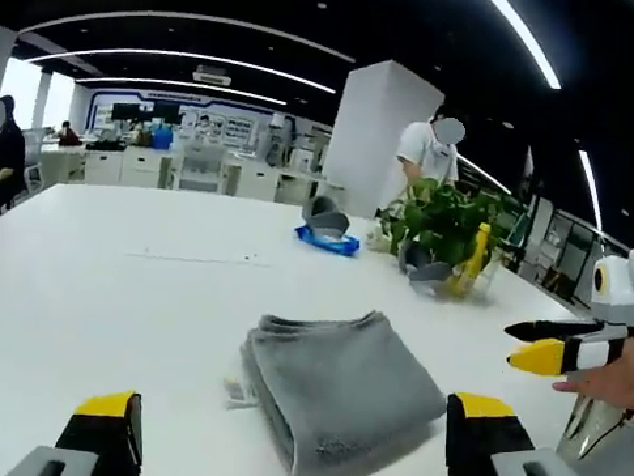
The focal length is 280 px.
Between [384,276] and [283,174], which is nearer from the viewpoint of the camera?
[384,276]

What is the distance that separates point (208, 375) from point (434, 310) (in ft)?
1.559

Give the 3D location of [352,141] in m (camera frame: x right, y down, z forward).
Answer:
(0.476, -1.298, 3.565)

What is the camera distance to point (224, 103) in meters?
5.737

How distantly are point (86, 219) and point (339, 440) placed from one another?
698 millimetres

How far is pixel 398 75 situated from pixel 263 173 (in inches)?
87.58

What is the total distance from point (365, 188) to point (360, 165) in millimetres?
318

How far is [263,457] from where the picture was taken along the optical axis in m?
0.166

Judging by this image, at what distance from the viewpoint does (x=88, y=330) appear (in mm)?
223

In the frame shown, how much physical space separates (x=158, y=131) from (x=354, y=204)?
8.609 ft

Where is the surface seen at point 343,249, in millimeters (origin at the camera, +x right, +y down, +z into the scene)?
(68, 29, 728)

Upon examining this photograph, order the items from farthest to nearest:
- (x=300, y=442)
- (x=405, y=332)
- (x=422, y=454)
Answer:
1. (x=405, y=332)
2. (x=422, y=454)
3. (x=300, y=442)

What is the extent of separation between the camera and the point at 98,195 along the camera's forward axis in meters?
0.694

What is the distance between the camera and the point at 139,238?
48.6 centimetres

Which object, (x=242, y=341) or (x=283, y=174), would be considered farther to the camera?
(x=283, y=174)

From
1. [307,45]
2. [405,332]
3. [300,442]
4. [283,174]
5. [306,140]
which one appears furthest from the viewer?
[306,140]

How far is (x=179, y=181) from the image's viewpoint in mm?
2414

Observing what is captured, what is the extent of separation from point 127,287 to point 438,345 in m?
0.499

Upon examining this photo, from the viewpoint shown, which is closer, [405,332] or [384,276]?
[405,332]

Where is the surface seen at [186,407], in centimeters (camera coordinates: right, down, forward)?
(-11.5, 14.6, 19.0)

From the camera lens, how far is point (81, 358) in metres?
0.183

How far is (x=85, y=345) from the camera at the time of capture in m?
0.201

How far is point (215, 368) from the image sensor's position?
24.9cm
